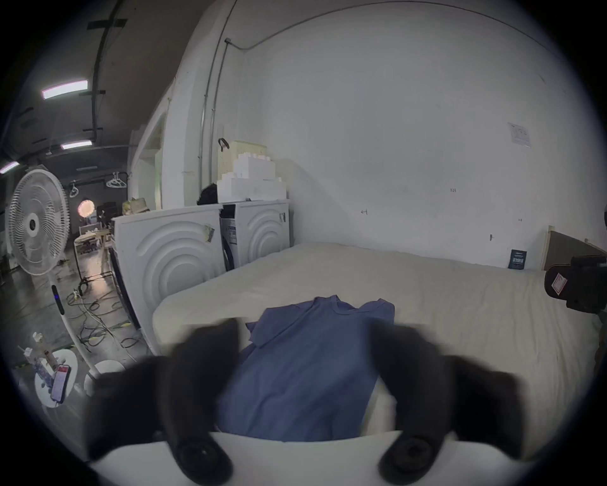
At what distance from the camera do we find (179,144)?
138.5 centimetres

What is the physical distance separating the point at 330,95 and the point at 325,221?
43.25 inches

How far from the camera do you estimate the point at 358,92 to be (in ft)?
3.421

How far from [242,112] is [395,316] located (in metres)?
2.387

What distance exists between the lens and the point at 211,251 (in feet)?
2.867

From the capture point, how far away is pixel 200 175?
1548 mm

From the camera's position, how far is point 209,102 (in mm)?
1385

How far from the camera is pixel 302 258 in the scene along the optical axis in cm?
102.0

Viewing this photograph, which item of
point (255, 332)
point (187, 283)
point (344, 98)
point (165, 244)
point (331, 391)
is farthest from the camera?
point (344, 98)

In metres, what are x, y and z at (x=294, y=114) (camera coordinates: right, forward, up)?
(-0.086, 1.374, 1.190)

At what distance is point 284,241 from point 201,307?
3.147 feet

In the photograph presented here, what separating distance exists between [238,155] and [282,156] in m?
0.477

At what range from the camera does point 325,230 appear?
1467 millimetres

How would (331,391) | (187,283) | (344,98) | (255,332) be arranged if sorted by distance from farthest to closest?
(344,98) → (187,283) → (255,332) → (331,391)

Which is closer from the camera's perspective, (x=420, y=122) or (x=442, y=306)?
(x=442, y=306)

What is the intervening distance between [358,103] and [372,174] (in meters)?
0.596

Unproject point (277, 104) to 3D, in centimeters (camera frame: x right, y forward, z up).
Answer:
(-26.1, 143.8, 138.7)

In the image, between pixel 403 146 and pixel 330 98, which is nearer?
pixel 403 146

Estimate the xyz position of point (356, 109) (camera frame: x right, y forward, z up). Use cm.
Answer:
(40.7, 109.6, 103.5)

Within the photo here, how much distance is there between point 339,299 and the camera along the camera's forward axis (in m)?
0.592

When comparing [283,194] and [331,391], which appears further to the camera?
[283,194]

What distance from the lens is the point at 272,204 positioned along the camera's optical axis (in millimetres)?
1263

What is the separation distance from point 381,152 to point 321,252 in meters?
0.835
